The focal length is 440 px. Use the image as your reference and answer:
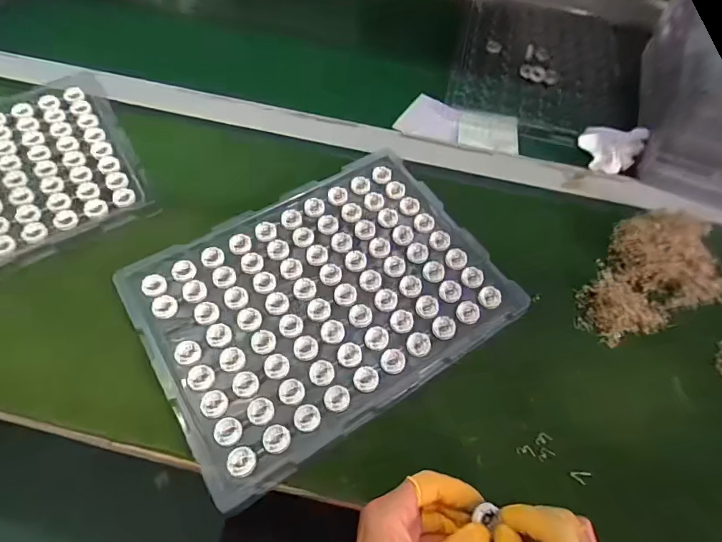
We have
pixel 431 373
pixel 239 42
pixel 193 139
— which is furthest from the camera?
pixel 239 42

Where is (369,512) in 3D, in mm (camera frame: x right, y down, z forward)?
(6, 165, 298)

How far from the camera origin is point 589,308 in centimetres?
46.3

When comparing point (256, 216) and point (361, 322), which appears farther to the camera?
point (256, 216)

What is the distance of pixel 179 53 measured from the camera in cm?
67.6

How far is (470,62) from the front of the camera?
688mm

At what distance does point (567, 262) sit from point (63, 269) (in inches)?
21.22

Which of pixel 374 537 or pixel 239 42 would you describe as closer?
pixel 374 537

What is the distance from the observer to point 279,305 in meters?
0.439

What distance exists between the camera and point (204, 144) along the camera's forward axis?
1.754 feet

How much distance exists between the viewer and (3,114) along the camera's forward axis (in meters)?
0.541

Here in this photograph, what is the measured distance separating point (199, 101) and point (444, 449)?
527 mm

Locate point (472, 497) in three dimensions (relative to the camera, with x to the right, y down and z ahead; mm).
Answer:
(79, 162, 311)

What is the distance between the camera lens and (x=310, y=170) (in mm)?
520

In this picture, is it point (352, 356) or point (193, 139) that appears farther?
point (193, 139)

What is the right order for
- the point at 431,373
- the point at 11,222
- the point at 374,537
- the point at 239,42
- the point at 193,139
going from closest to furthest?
1. the point at 374,537
2. the point at 431,373
3. the point at 11,222
4. the point at 193,139
5. the point at 239,42

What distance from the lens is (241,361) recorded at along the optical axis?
0.408m

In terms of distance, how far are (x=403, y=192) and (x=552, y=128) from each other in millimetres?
257

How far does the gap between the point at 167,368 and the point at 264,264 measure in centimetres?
13.8

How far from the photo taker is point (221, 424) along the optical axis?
14.80 inches

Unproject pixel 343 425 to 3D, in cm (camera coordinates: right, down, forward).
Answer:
(-1.6, 13.7, 38.7)

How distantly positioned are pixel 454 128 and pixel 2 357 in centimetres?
59.4

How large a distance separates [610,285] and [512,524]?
284mm
